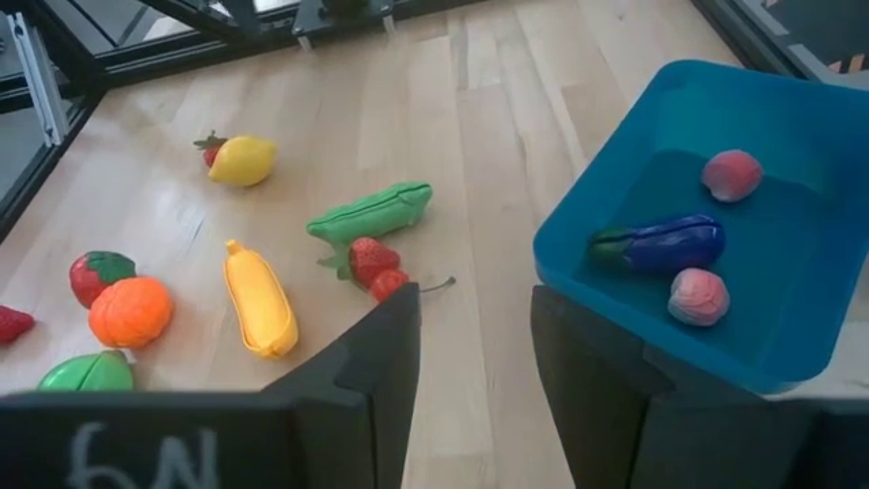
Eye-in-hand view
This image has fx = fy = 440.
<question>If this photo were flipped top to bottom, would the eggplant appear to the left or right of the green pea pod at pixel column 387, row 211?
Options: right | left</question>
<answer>right</answer>
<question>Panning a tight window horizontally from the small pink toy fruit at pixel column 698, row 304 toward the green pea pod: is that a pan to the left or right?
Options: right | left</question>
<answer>left</answer>
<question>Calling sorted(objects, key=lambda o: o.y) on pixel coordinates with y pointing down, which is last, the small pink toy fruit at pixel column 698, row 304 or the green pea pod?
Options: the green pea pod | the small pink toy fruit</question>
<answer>the small pink toy fruit</answer>
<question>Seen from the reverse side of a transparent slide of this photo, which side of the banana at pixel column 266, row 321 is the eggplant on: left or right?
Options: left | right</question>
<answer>left</answer>
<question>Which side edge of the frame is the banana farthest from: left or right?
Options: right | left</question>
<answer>right</answer>
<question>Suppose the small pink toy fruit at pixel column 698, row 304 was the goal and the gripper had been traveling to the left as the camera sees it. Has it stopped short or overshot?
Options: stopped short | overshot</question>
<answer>overshot</answer>
